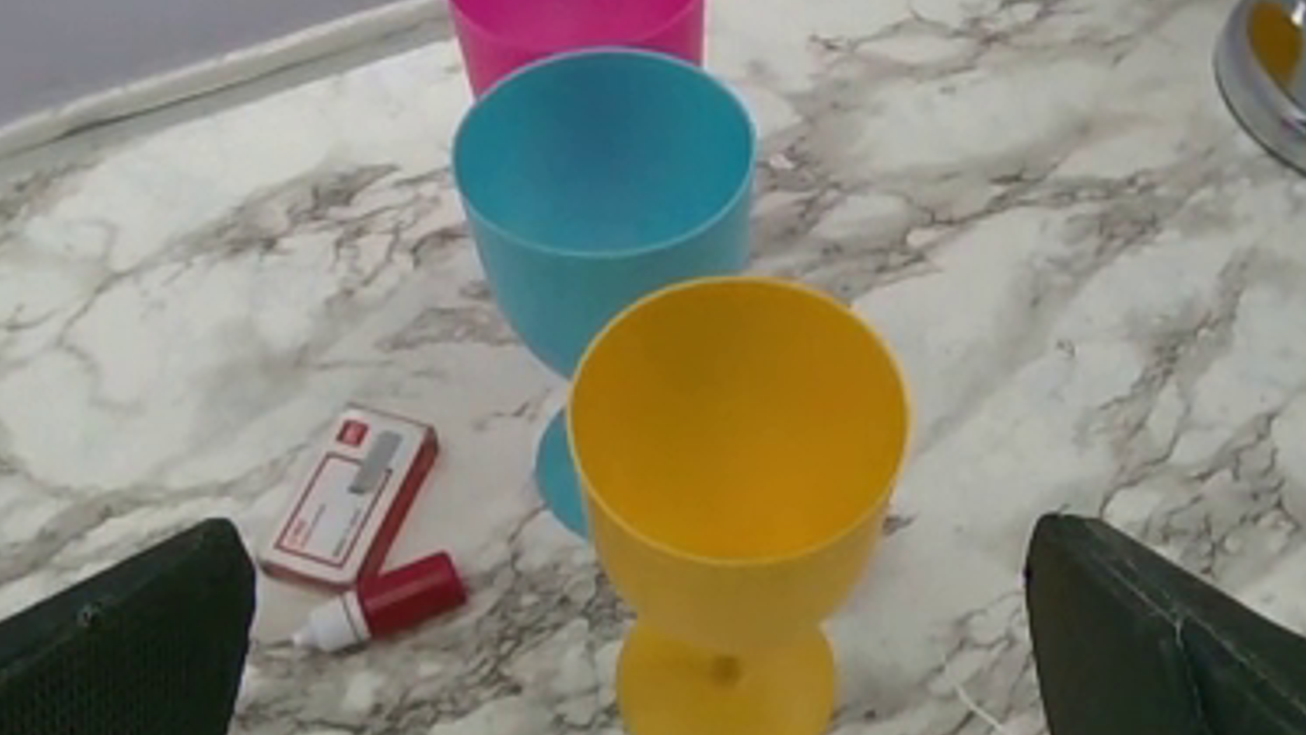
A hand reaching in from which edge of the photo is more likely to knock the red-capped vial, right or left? left
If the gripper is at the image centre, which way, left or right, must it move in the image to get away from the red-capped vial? right
